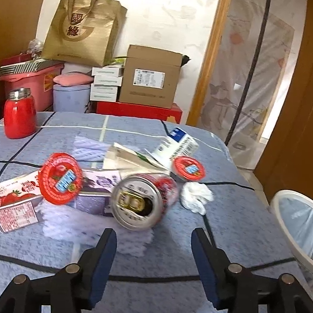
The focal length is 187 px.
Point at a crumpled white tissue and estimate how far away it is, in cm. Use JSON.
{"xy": [195, 197], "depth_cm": 24.4}
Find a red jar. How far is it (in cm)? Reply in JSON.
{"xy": [20, 113], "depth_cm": 29.5}
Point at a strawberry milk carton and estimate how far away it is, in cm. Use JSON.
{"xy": [13, 205], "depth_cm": 15.0}
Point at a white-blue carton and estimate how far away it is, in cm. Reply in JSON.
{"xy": [179, 145], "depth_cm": 27.3}
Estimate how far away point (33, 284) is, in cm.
6.4
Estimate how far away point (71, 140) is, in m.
0.340
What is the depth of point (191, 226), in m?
0.230
